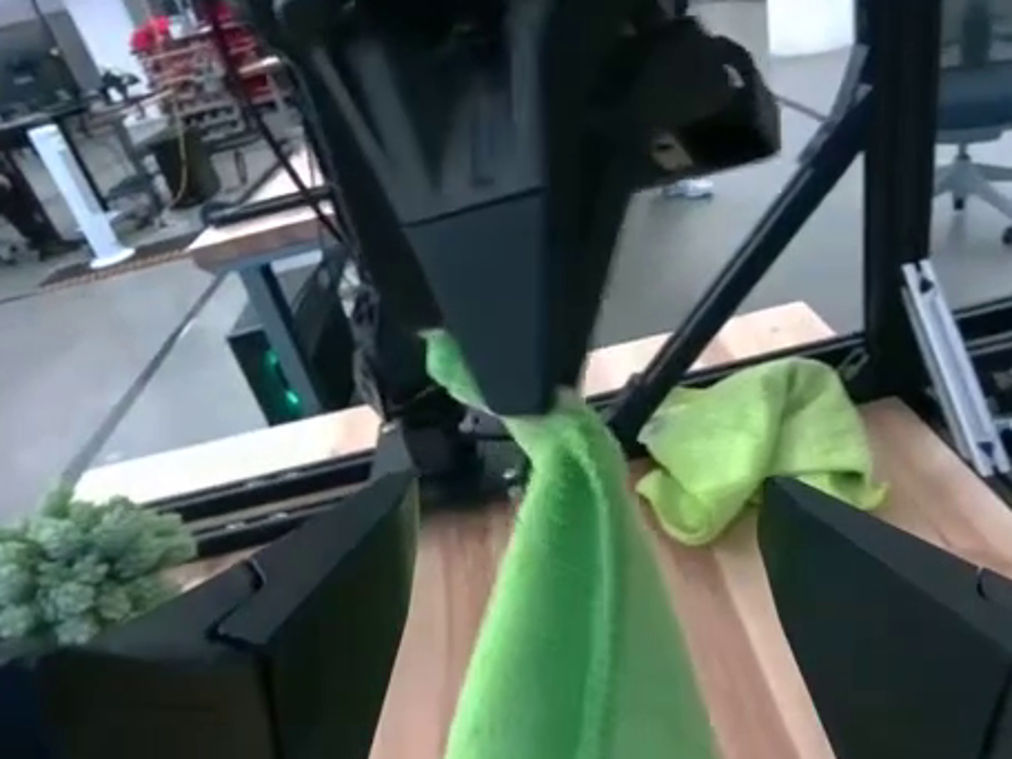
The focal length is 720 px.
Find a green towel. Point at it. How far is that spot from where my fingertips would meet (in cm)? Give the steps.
Where the fingertips would meet: at (605, 512), depth: about 11.0 cm
Green towel: at (737, 433), depth: about 48.4 cm
Forward = object depth - fingertip depth = 48.4 - 11.0 = 37.4 cm
Right of the fingertips: about 12.4 cm
Down from the fingertips: about 1.3 cm
Straight-line distance = sqrt(forward^2 + right^2 + down^2) = sqrt(37.4^2 + 12.4^2 + 1.3^2) = 39.4 cm
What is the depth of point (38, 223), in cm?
490.5
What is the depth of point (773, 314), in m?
0.688
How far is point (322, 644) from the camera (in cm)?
6.9
